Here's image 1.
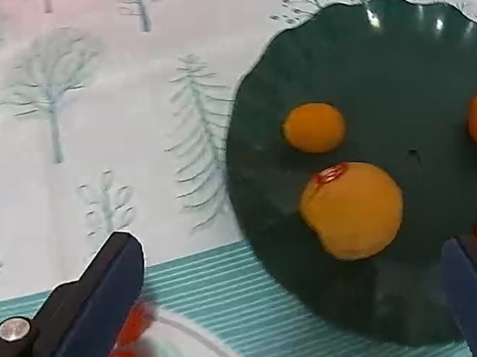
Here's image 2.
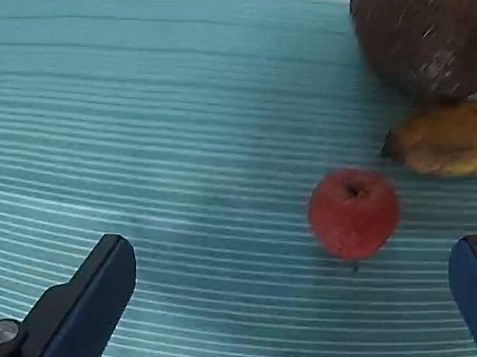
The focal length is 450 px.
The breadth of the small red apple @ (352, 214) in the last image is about 3.3 centimetres.
